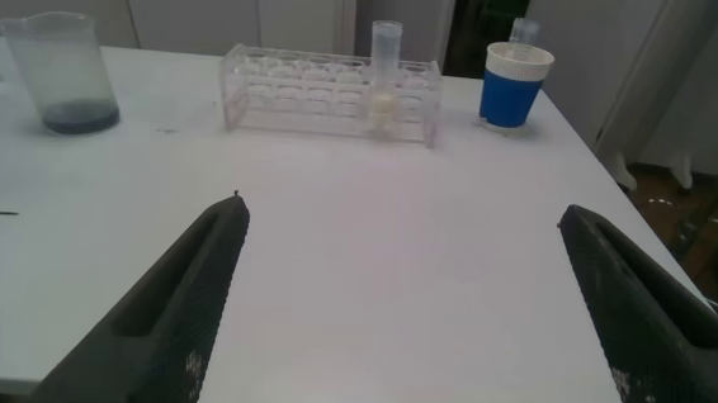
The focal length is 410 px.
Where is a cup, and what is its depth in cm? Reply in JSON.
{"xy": [518, 62], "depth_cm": 45.2}
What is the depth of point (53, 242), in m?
0.313
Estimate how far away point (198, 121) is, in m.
0.480
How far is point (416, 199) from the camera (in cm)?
39.3
